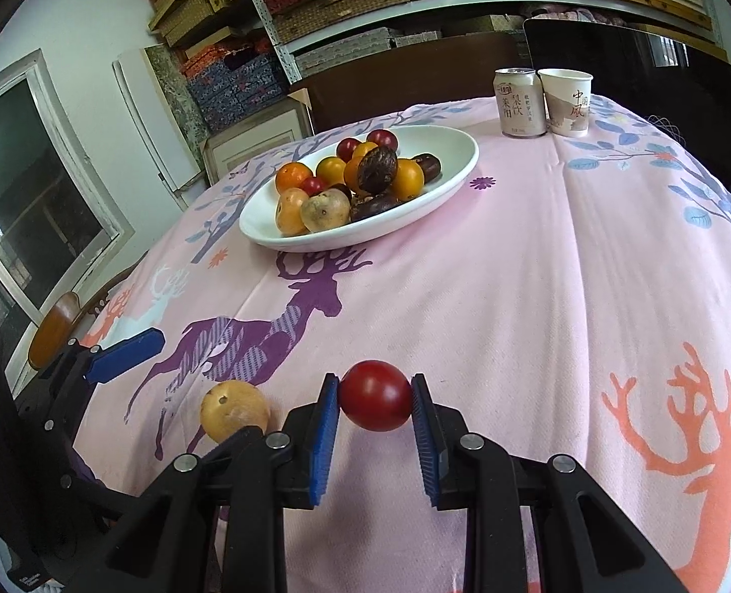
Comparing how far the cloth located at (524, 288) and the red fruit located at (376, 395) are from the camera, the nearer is the red fruit.
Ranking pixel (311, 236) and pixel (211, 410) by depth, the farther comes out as pixel (311, 236).
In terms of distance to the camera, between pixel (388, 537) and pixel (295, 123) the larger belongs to pixel (295, 123).
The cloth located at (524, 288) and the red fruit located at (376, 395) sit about 0.116 metres from each other.
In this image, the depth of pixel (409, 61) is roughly 0.881 metres.
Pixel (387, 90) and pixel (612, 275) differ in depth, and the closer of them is pixel (612, 275).
